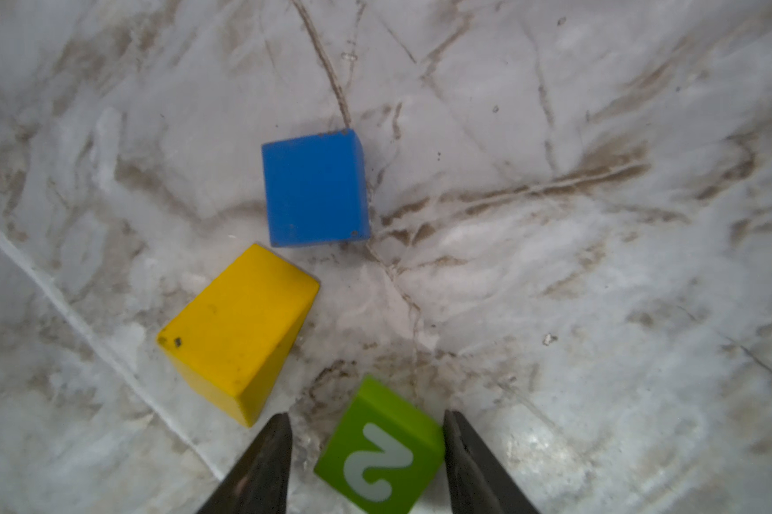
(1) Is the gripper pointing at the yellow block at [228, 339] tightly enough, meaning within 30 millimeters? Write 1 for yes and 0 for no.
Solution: 0
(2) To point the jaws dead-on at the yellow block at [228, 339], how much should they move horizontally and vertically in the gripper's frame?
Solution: 40 millimeters left, 30 millimeters up
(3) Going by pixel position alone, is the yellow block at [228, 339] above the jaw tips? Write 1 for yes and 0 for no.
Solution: 1
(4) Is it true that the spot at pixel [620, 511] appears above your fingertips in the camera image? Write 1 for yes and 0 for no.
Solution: 0
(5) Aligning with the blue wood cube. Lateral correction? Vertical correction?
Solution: 15 millimeters left, 63 millimeters up
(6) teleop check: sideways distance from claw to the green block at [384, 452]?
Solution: 5 millimeters right
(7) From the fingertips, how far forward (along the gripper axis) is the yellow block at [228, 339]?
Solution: 7 millimeters
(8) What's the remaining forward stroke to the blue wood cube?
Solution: 26 millimeters
